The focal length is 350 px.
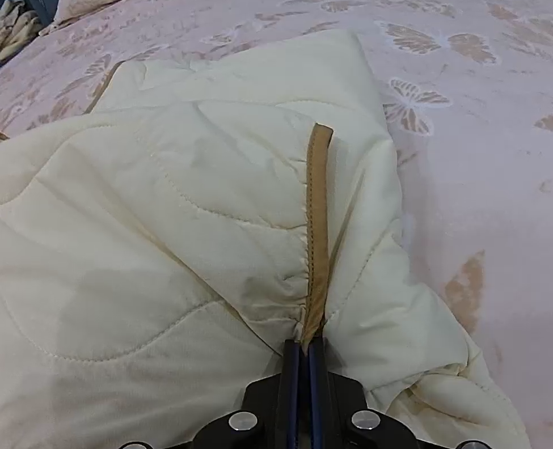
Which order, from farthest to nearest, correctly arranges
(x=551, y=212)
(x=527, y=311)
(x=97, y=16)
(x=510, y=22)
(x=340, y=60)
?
1. (x=97, y=16)
2. (x=510, y=22)
3. (x=340, y=60)
4. (x=551, y=212)
5. (x=527, y=311)

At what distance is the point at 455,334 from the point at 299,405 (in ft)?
0.19

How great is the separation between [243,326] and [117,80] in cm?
22.3

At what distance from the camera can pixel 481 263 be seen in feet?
0.43

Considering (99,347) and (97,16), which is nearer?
(99,347)

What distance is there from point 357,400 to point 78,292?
109 mm

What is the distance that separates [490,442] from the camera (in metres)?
0.08

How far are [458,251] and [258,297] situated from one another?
0.286 feet

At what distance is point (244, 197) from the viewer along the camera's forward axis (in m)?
0.13

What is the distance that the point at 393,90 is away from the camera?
0.755ft

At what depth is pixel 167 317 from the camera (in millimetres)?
119

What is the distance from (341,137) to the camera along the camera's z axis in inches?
5.58

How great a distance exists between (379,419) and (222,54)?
34.2cm

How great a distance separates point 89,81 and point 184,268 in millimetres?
375

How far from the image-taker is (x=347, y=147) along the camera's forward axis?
5.46 inches

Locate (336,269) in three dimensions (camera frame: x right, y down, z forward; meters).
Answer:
(0.020, 0.015, 0.118)

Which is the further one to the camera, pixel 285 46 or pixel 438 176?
pixel 285 46

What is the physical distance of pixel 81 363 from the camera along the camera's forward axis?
109 mm

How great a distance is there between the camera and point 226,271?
0.393ft

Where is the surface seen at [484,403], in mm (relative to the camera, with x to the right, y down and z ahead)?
(66, 56, 87)

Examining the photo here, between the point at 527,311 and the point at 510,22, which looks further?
the point at 510,22

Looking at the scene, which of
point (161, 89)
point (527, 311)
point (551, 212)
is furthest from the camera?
point (161, 89)

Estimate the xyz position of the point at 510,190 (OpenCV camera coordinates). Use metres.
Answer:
(0.121, -0.022, 0.155)
